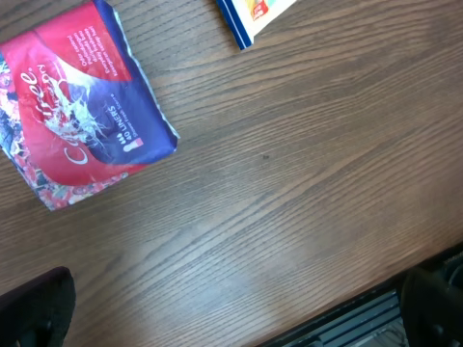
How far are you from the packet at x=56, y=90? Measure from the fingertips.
21.0 centimetres
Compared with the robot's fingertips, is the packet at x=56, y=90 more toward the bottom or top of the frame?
top
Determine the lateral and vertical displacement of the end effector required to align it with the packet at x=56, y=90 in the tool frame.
13.0 centimetres left; 2.7 centimetres up
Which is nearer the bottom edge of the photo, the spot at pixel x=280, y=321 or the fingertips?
the spot at pixel x=280, y=321
